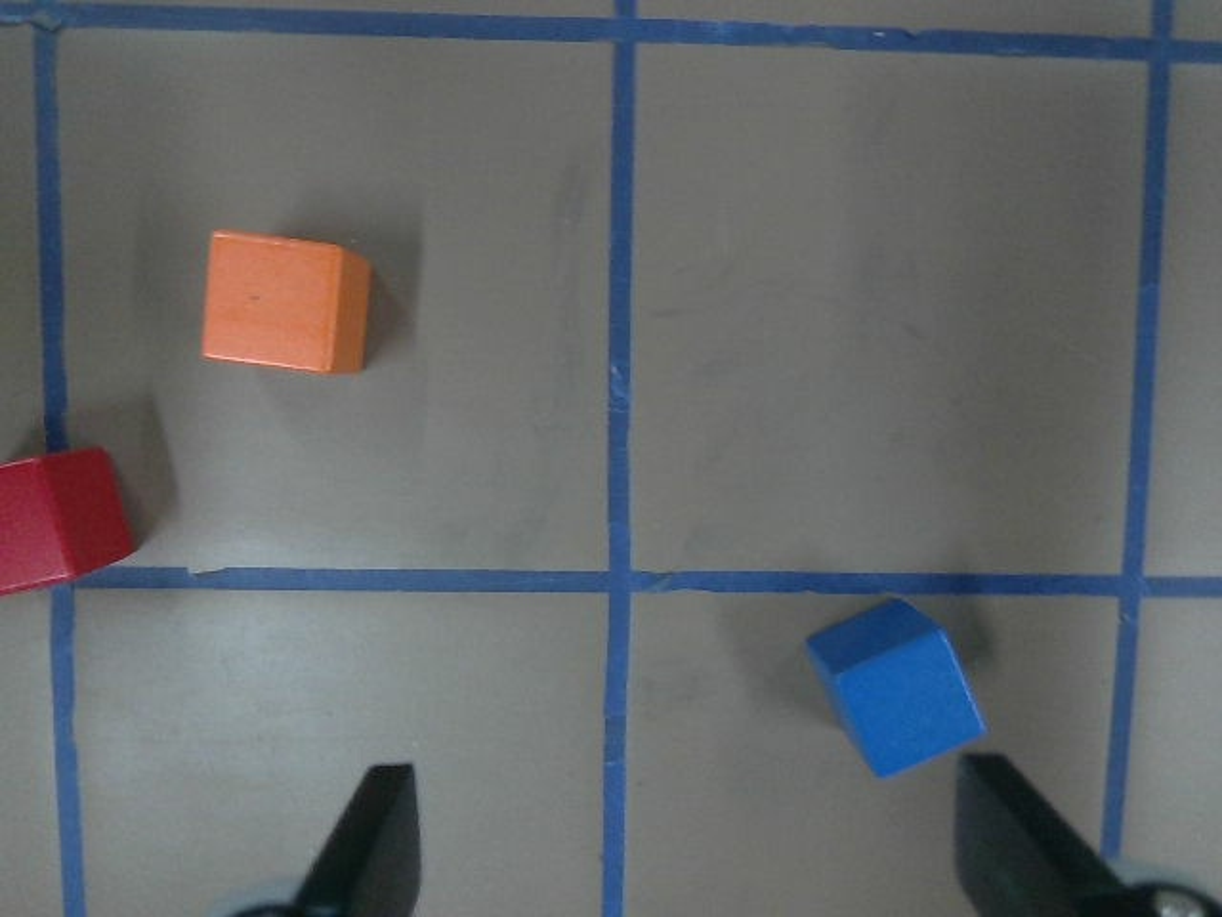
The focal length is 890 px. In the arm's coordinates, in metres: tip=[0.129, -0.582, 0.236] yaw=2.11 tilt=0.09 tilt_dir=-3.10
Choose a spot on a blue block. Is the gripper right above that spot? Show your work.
Blue block: pixel (888, 667)
Going straight down, the gripper lands at: (620, 571)
Error right in the image ≈ 0.105 m
Error up in the image ≈ -0.035 m
Image right, in the arm's axes = (cos(yaw), sin(yaw)) = (cos(2.11), sin(2.11)) = (-0.513, 0.858)
Image up, in the arm's axes = (-sin(yaw), cos(yaw)) = (-0.858, -0.513)
Move = error right × image right + error up × image up = 0.105 × (-0.513, 0.858) + (-0.035) × (-0.858, -0.513) = (-0.024, 0.108) m
Goal = tip + move = (0.129, -0.582) + (-0.024, 0.108) = (0.105, -0.474) m
Distance to move = √((-0.024)² + 0.108²) = 0.111 m
Lined up (within 0.02 m)? 0.111 ≥ 0.02, so no
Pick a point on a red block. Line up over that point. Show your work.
Red block: pixel (65, 530)
Going straight down, the gripper lands at: (620, 571)
Error right in the image ≈ -0.218 m
Error up in the image ≈ 0.030 m
Image right, in the arm's axes = (cos(yaw), sin(yaw)) = (cos(2.11), sin(2.11)) = (-0.513, 0.858)
Image up, in the arm's axes = (-sin(yaw), cos(yaw)) = (-0.858, -0.513)
Move = error right × image right + error up × image up = -0.218 × (-0.513, 0.858) + 0.030 × (-0.858, -0.513) = (0.086, -0.202) m
Goal = tip + move = (0.129, -0.582) + (0.086, -0.202) = (0.215, -0.784) m
Distance to move = √(0.086² + (-0.202)²) = 0.220 m
Lined up already (within 0.02 m)? 0.220 ≥ 0.02, so no
